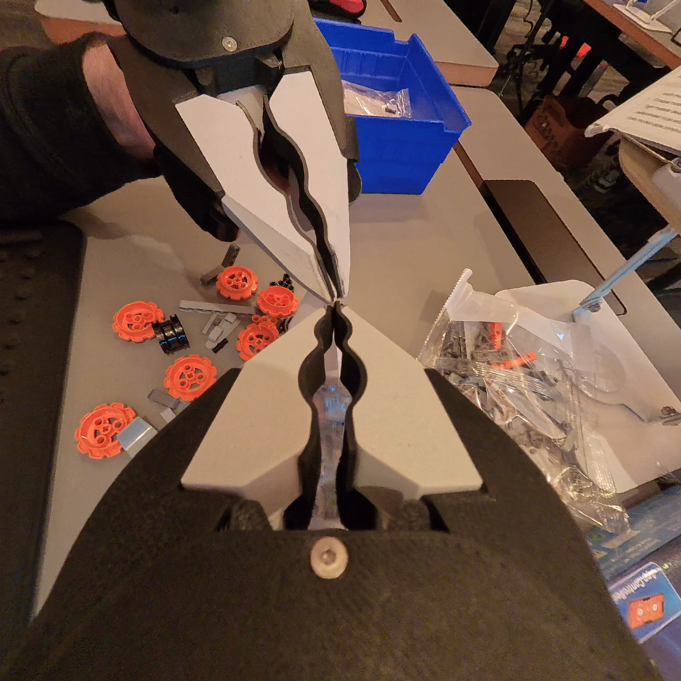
Question: The spot at (442, 391) is how far from the camera?
Answer: 88 mm

Question: Checking: how far is the spot at (398, 220) from my camera right now?
Answer: 415 mm

Question: distance from camera to the spot at (130, 12)?
Answer: 121 mm

Question: Checking: how far is the spot at (406, 374) from the spot at (135, 122)?
Answer: 242 mm

